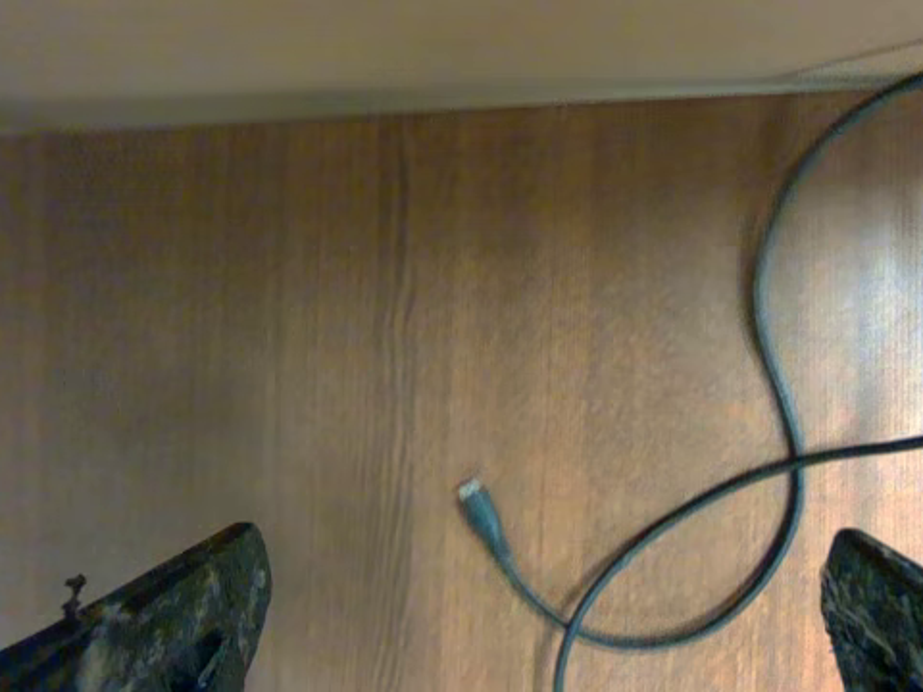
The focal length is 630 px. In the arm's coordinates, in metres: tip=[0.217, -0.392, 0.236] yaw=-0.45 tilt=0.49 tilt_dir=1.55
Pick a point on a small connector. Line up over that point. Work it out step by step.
Small connector: at (477, 506)
Going straight down, the gripper lands at: (650, 417)
Error right in the picture ≈ -0.096 m
Error up in the picture ≈ -0.053 m
Picture right, in the arm's axes = (cos(yaw), sin(yaw)) = (cos(-0.45), sin(-0.45)) = (0.900, -0.435)
Picture up, in the arm's axes = (-sin(yaw), cos(yaw)) = (0.435, 0.900)
Move = error right × picture right + error up × picture up = -0.096 × (0.900, -0.435) + (-0.053) × (0.435, 0.900) = (-0.109, -0.006) m
New position = tip + move = (0.217, -0.392) + (-0.109, -0.006) = (0.108, -0.398) m
Length of the move = √((-0.109)² + (-0.006)²) = 0.109 m
Lined up before moving (within 0.02 m)? 0.109 ≥ 0.02, so no
